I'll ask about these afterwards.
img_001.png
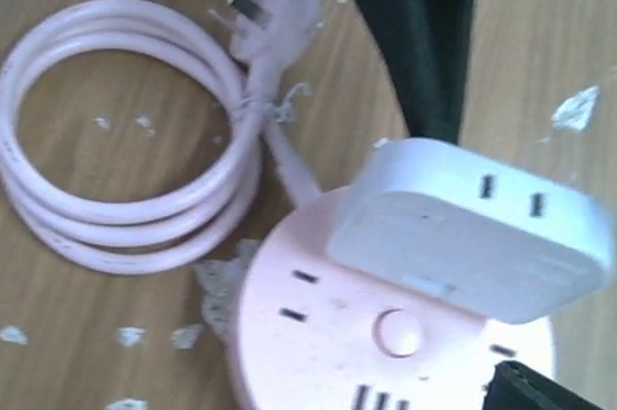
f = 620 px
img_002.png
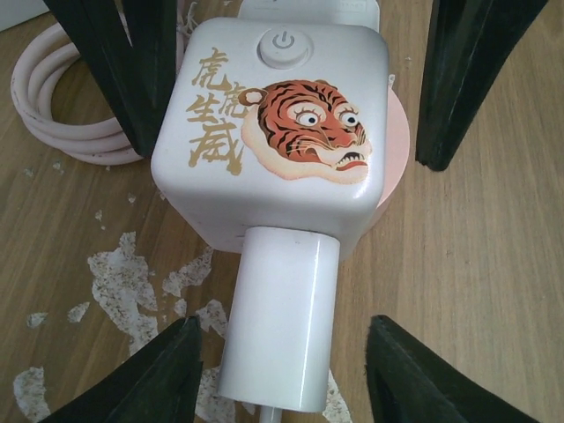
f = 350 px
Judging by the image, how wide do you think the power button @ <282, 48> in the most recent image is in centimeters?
1.4 cm or so.

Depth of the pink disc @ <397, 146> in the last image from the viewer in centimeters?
About 14.5 cm from the camera.

